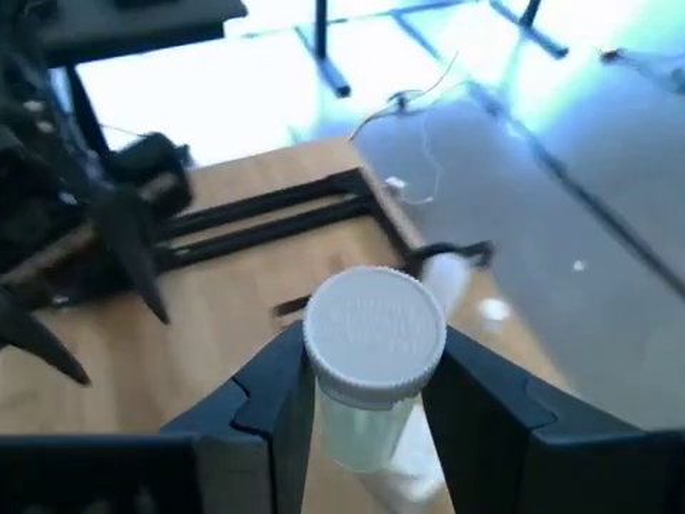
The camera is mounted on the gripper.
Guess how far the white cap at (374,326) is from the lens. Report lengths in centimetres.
8.4 centimetres
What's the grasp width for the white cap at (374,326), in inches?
1.0 inches
